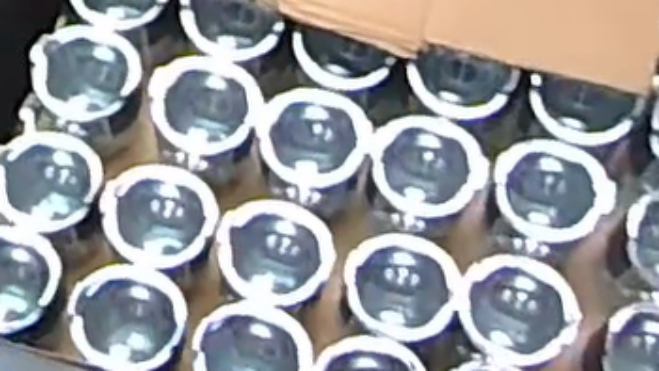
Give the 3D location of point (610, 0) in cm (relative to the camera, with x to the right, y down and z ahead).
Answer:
(23.0, -15.1, 96.7)

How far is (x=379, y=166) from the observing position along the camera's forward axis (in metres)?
0.89

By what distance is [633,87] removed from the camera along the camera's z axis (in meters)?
0.93

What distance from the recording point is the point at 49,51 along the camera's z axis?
0.90 m

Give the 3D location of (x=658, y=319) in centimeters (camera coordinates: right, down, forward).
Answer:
(24.8, 10.2, 88.0)

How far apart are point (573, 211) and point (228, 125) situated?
28.6 centimetres

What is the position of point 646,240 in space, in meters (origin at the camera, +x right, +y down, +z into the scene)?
(0.257, 0.045, 0.948)

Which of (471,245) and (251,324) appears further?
(471,245)

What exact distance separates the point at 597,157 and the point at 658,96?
0.07 meters

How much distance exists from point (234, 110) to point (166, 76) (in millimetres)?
71

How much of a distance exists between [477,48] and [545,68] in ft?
0.19

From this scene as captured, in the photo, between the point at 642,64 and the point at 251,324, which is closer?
the point at 251,324

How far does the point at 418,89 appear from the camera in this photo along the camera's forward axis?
926 mm

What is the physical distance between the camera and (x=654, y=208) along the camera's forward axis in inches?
37.05

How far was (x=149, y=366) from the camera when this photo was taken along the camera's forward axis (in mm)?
799

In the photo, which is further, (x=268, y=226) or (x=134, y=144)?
(x=134, y=144)

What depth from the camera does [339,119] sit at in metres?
0.92

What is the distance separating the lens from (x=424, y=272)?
2.882 feet

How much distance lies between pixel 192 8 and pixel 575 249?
1.227 feet

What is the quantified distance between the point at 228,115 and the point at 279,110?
2.35 inches

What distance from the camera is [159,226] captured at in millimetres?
900
